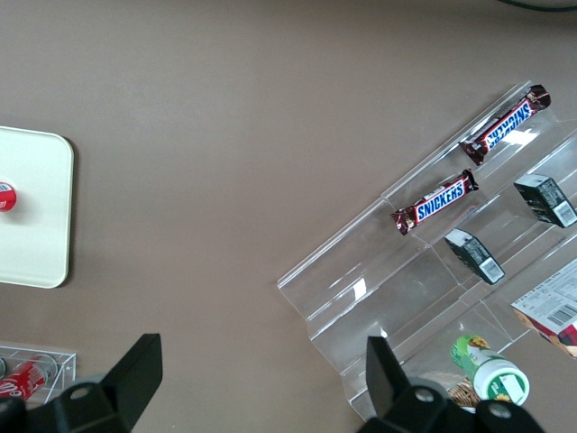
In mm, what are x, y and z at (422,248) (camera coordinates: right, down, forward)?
(208, 56, 581)

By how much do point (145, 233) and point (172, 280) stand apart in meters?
0.092

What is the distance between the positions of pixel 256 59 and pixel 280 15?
0.076 metres

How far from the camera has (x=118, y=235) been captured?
0.608 m

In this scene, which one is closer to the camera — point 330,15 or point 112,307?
point 330,15

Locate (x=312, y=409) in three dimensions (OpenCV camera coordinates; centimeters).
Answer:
(3.3, 35.2, 64.5)

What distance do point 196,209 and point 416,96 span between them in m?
0.405

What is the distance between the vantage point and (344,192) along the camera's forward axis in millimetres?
596

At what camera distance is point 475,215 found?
58.4 centimetres

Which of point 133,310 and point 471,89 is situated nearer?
point 471,89

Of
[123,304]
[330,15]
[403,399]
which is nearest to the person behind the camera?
[403,399]

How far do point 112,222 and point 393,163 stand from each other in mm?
481

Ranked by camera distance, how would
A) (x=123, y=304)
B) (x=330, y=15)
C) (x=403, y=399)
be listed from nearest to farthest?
(x=403, y=399)
(x=330, y=15)
(x=123, y=304)

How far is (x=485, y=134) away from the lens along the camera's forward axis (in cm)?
52.1

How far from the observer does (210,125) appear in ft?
1.912

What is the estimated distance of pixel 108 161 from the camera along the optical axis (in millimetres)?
594

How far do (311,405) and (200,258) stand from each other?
1.083 ft

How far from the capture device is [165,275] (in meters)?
0.615

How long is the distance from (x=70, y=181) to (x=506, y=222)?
0.723 metres

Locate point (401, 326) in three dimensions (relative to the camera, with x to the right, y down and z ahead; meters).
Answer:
(0.185, 0.193, 0.617)

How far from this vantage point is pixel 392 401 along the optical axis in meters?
0.103

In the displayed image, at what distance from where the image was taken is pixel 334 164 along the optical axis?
59.0 centimetres

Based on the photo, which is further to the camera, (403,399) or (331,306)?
(331,306)
